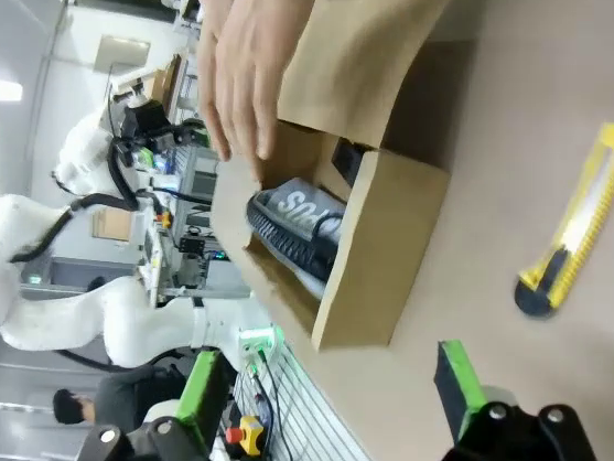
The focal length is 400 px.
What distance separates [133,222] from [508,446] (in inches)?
128.55

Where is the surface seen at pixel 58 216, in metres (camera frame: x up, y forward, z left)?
(0.029, 0.660, 0.474)

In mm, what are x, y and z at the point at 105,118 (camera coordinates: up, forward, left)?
(195, 611, 349)

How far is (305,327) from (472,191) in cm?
20.0

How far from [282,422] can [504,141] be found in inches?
31.02

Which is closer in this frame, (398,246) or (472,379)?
(472,379)

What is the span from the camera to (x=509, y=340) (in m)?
0.265

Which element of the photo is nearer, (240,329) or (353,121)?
(353,121)

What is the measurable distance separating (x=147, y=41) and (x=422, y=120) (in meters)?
5.736

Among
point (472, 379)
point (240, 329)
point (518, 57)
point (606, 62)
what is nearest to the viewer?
point (472, 379)

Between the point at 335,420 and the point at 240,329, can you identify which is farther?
the point at 240,329

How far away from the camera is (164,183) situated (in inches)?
88.13

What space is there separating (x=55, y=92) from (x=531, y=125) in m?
6.067

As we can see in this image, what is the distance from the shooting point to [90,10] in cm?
440.9

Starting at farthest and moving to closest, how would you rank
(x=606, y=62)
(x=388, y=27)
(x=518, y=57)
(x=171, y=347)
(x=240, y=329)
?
1. (x=240, y=329)
2. (x=171, y=347)
3. (x=388, y=27)
4. (x=518, y=57)
5. (x=606, y=62)

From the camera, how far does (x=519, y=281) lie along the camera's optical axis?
0.839 feet

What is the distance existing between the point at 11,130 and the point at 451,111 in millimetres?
4967

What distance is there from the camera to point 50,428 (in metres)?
2.645

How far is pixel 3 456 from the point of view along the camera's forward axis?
86.25 inches

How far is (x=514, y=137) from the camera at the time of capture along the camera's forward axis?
28.1 cm

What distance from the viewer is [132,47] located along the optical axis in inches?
191.76

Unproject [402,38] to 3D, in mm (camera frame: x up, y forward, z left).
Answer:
(163, 304, -80)

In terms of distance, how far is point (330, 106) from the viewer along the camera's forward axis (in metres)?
0.375
